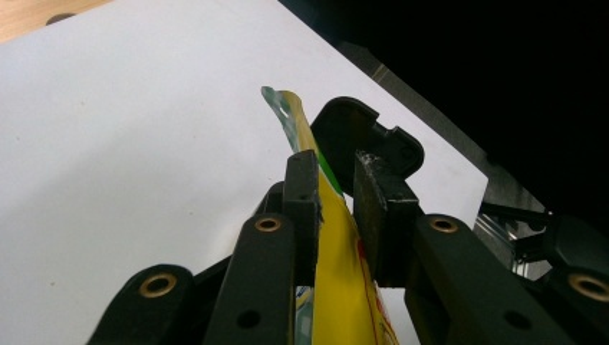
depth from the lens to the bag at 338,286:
3.5 inches.
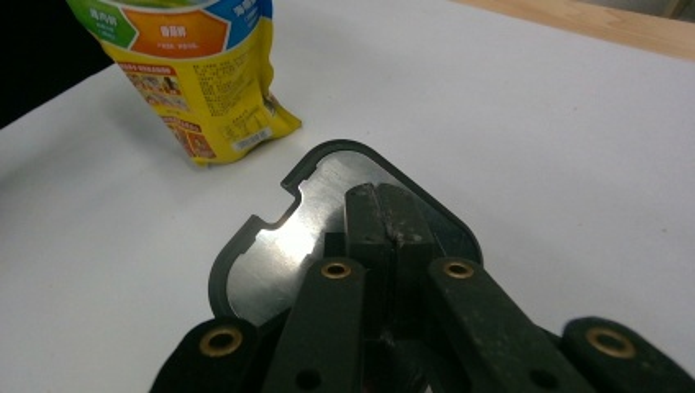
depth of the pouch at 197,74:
9.0 inches.
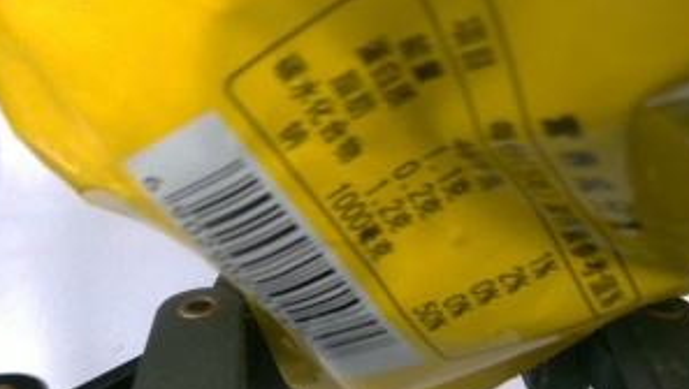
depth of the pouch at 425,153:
1.9 inches.
